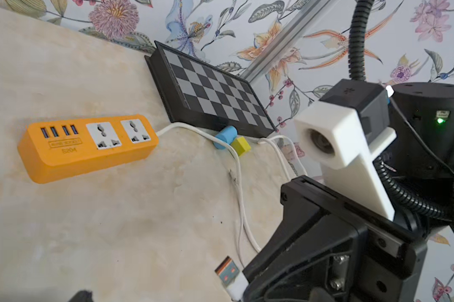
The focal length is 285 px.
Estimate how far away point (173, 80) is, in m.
0.498
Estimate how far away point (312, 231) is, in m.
0.184
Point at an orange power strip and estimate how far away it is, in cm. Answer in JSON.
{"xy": [86, 146], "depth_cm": 30.0}
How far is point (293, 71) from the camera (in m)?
0.816
